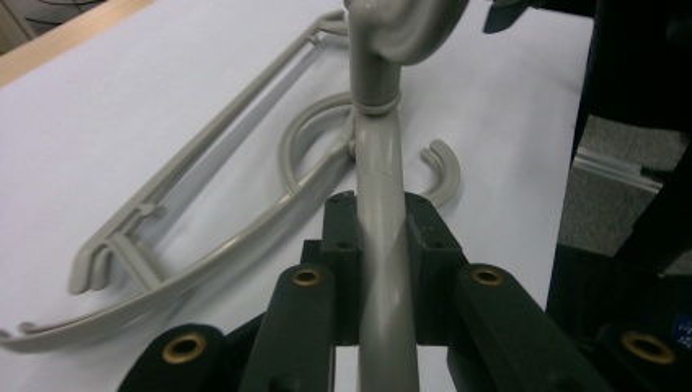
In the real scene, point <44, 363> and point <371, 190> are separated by 0.22 metres, point to point.
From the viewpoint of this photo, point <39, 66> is 0.38 metres away.
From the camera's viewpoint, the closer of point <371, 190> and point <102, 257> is point <371, 190>.
